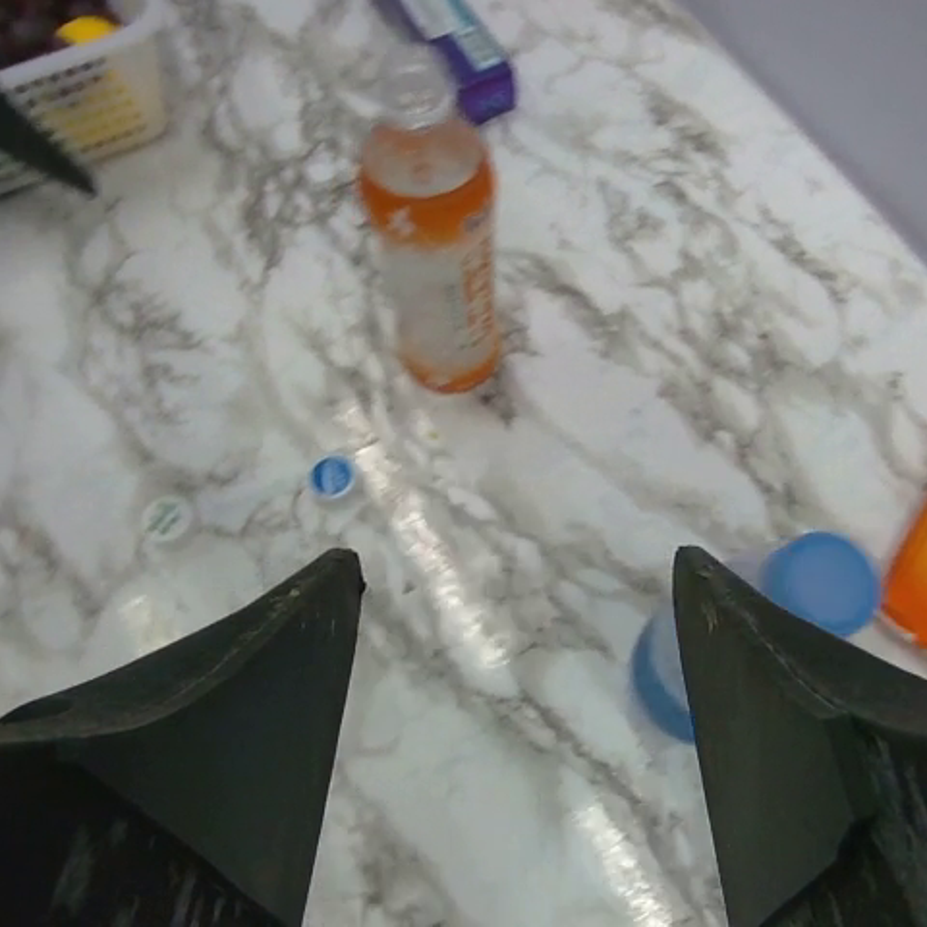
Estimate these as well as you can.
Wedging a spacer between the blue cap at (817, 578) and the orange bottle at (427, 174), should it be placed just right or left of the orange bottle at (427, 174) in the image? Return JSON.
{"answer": "right"}
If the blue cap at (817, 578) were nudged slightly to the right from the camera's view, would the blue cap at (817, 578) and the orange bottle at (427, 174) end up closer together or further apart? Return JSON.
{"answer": "further apart"}
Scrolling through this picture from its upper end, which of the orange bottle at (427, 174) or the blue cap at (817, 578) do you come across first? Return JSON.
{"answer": "the orange bottle"}
